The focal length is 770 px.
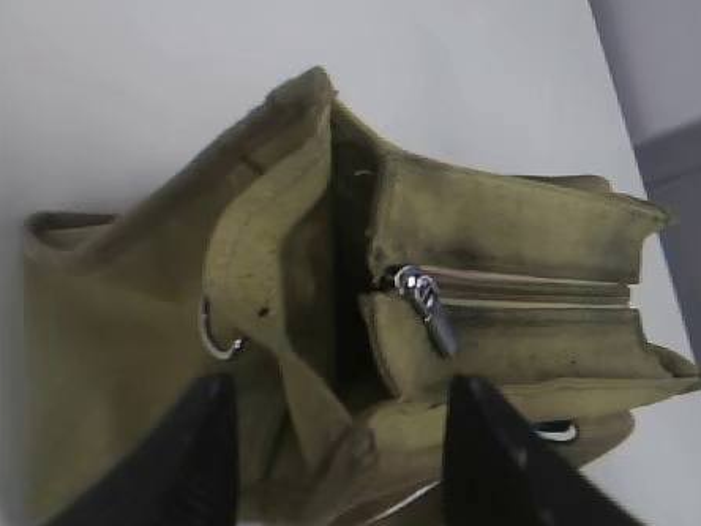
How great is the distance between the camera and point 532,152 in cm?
66.2

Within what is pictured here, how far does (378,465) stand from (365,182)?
0.082 meters

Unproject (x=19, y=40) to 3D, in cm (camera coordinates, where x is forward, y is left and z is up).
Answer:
(37.3, 16.2, 10.9)

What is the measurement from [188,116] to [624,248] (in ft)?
0.781

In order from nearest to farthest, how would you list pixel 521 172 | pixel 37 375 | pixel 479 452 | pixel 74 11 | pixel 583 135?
pixel 479 452, pixel 37 375, pixel 74 11, pixel 521 172, pixel 583 135

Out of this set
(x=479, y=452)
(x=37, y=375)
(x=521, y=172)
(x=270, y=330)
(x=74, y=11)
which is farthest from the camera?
(x=521, y=172)

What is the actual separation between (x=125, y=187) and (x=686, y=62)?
67.2 cm

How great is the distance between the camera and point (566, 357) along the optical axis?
1.001 feet

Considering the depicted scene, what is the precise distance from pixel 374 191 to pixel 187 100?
235mm

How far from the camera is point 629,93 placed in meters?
0.887

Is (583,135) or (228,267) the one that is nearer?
(228,267)

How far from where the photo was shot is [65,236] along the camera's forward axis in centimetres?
32.4

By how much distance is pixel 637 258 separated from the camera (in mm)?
355

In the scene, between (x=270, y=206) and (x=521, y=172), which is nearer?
(x=270, y=206)

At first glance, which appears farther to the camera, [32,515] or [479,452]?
[32,515]

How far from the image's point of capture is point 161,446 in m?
0.094

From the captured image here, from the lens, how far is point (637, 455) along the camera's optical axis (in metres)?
0.651

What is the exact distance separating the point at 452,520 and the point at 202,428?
4.2cm

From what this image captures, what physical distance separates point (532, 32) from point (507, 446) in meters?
0.681

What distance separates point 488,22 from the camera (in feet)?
2.194

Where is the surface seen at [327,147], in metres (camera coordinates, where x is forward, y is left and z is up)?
(0.225, 0.007, 0.034)

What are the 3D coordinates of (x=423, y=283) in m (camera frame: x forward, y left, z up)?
(0.239, -0.022, -0.006)

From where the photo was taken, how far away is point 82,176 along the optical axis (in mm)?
377
